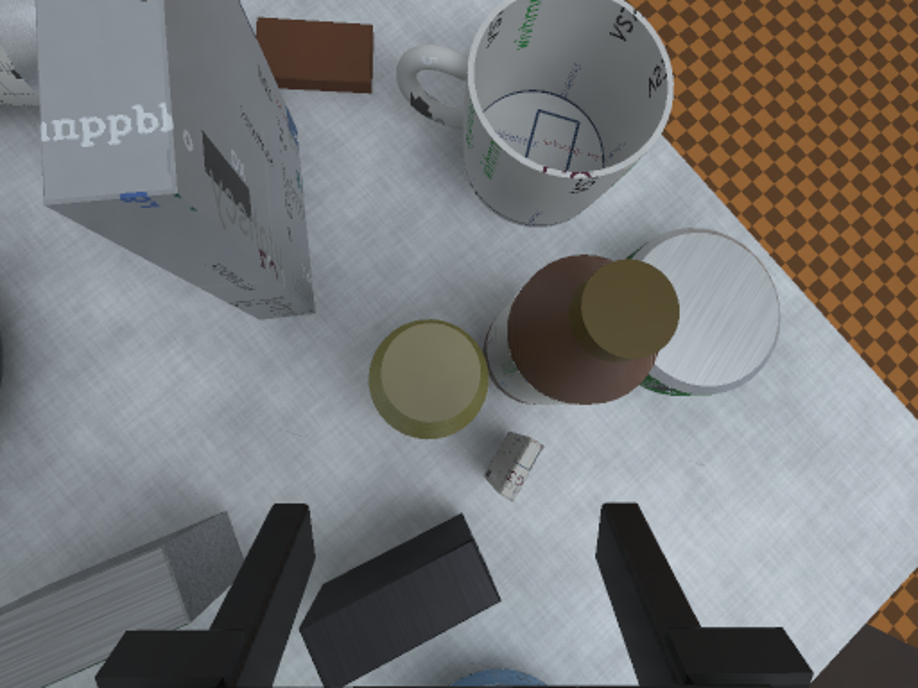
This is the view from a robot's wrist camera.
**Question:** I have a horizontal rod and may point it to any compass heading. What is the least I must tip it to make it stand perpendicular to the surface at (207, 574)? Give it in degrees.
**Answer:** 0

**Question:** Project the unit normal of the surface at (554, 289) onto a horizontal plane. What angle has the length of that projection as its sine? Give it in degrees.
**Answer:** 59

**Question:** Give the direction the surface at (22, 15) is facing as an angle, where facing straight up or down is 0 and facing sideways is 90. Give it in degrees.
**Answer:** 29

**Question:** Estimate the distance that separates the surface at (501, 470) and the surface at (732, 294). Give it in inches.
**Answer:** 6

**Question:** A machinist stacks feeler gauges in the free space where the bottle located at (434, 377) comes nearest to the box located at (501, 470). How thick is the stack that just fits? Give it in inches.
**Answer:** 1

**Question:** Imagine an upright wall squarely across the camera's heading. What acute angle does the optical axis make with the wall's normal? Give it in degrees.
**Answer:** 82

